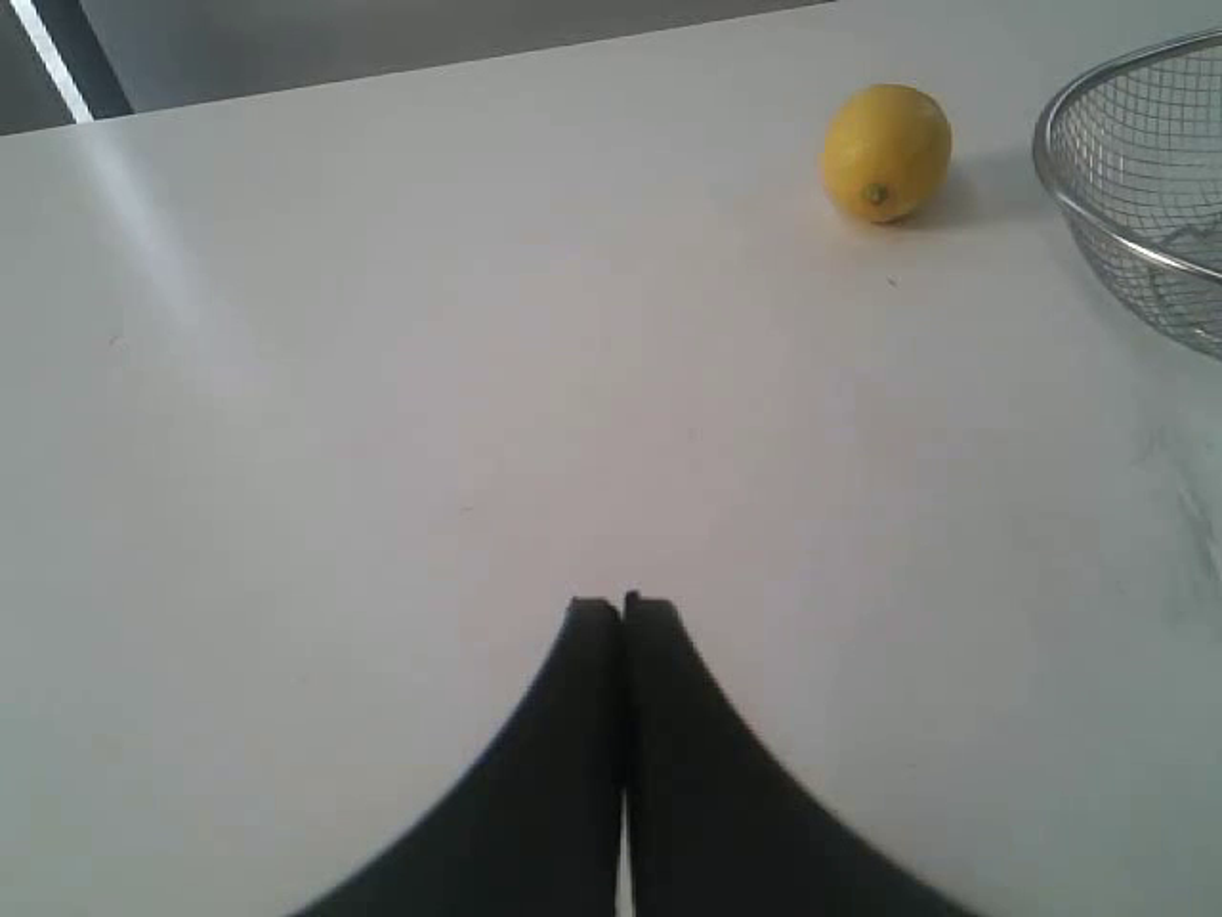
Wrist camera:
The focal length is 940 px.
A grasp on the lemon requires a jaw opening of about 5.4 cm.
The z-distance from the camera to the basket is 40.2 cm.
